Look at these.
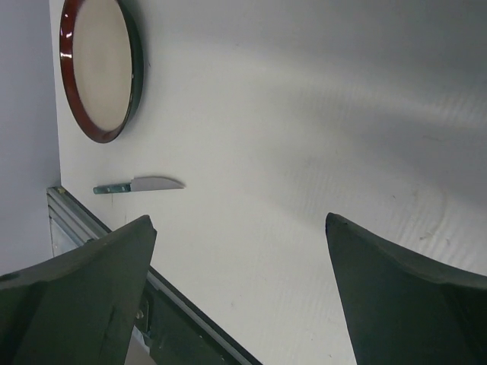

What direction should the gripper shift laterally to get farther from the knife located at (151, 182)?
right
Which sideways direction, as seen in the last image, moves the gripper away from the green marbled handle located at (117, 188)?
right
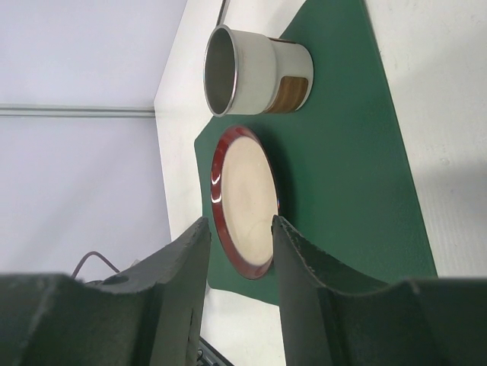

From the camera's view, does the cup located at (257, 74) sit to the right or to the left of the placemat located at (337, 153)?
left
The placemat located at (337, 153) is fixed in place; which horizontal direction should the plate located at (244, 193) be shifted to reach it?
right
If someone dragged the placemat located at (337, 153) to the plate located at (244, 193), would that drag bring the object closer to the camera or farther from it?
farther
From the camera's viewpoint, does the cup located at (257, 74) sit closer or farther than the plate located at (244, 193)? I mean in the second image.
closer
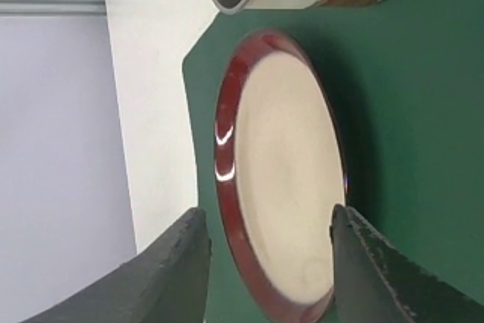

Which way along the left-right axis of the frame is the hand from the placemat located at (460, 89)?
left
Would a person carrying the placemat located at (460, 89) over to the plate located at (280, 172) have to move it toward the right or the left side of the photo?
left
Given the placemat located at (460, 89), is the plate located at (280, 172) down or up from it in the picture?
down
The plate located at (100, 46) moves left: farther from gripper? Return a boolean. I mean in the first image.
true
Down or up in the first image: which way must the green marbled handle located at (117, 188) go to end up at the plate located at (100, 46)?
up
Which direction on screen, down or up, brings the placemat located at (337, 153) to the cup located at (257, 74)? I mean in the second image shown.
up
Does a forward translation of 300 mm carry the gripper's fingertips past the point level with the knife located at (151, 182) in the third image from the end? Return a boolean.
true
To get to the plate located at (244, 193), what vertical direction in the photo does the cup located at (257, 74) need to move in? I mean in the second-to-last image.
down
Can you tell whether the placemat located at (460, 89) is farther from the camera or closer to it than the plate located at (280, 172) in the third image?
closer
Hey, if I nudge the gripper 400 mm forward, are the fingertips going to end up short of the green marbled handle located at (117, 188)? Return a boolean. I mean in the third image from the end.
false
